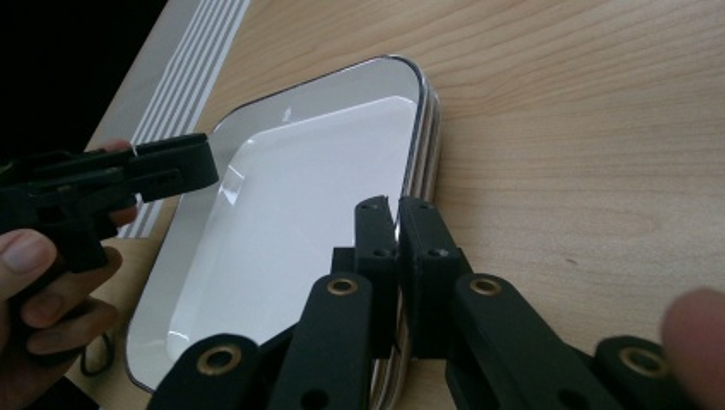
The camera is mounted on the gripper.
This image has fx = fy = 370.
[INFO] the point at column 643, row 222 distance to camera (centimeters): 10.6
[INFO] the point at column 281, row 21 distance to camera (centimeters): 31.7
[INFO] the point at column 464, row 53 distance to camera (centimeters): 17.5
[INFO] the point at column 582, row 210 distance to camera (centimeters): 11.7
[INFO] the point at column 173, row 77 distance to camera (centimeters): 43.0
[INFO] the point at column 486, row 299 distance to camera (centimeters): 6.6
